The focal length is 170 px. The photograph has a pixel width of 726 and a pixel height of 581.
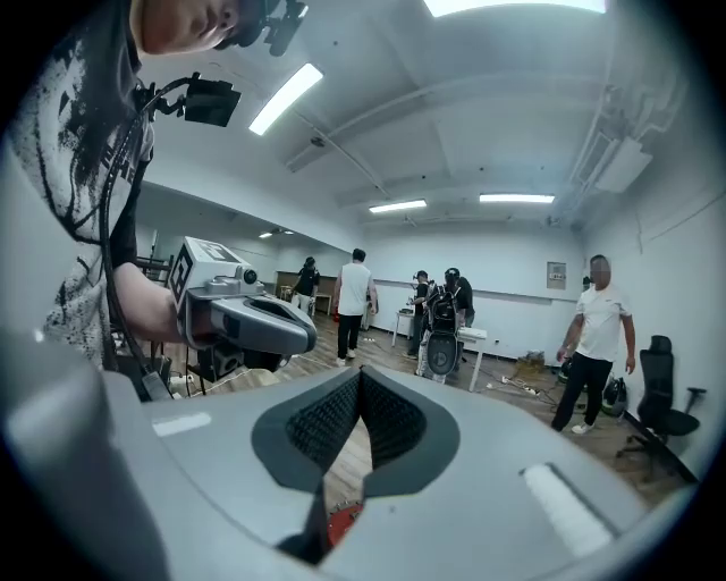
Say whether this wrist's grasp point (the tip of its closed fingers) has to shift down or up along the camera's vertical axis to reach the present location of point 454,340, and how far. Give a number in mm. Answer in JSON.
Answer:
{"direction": "down", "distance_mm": 585}

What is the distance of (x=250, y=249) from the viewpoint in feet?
19.057

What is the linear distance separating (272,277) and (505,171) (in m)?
7.928

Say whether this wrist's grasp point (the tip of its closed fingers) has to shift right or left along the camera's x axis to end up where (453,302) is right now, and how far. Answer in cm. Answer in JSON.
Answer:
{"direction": "right", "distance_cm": 103.4}

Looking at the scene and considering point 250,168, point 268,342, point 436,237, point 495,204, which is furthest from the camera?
point 436,237

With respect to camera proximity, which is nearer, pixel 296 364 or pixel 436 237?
pixel 296 364

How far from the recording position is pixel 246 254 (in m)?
5.731

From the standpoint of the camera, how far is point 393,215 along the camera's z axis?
4472 millimetres

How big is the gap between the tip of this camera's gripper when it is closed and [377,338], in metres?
4.262

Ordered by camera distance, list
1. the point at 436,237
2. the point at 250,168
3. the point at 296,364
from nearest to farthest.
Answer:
1. the point at 296,364
2. the point at 250,168
3. the point at 436,237

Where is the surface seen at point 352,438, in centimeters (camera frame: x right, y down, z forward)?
(-7.9, 118.8, 106.5)

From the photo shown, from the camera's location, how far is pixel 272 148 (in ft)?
8.825

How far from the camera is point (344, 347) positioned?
2.548m

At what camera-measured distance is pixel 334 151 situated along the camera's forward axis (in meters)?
2.718

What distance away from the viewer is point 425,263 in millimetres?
4339

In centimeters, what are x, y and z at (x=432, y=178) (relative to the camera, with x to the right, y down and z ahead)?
(141.8, -214.5, 300.0)

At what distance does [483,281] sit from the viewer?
349.1cm

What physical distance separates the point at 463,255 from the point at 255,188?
4.758m

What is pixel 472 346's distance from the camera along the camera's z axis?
354.0cm

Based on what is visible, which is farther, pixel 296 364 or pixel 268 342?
pixel 296 364

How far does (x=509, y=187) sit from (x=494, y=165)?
54.1cm

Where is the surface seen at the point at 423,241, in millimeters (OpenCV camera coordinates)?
(1646, -1181, 4394)

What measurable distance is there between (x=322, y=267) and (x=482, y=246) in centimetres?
528.2

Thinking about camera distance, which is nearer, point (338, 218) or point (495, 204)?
point (495, 204)

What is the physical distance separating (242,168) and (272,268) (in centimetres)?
473.4

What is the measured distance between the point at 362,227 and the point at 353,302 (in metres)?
3.624

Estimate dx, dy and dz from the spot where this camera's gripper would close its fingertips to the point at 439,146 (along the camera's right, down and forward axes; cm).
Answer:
(126.2, -230.1, 210.2)
